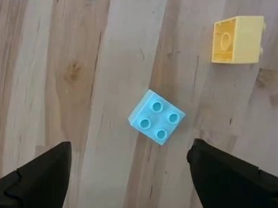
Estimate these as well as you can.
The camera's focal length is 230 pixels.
Operator: width check, the yellow block at (238, 40) vs 3 inches: is it wider
Robot: No.
Operator: So how far away from us is the light-blue block at (156, 116) in this picture, in inches?
Robot: 7.0 inches.
Operator: Camera-to-yellow block at (238, 40) range, in inches?
Robot: 6.2 inches.
